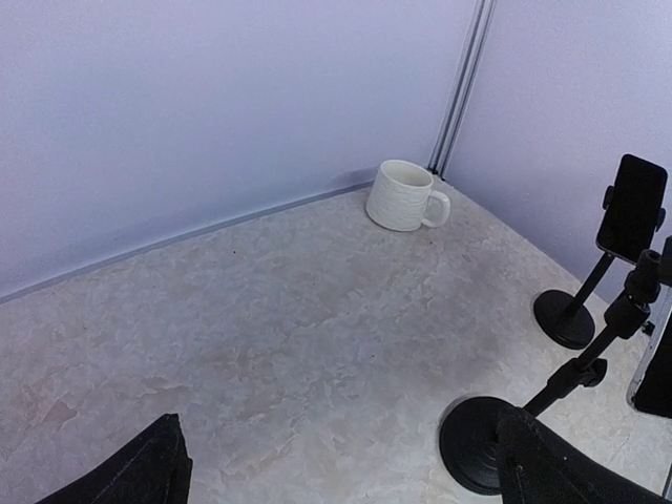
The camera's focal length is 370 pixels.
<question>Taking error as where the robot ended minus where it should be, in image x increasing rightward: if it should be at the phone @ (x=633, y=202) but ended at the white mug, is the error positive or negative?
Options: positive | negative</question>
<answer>negative</answer>
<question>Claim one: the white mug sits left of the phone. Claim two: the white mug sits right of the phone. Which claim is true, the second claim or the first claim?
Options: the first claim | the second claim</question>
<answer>the first claim</answer>
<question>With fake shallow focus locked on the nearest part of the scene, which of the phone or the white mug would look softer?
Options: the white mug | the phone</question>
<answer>the white mug</answer>
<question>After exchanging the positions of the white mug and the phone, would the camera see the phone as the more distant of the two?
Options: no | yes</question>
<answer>yes</answer>
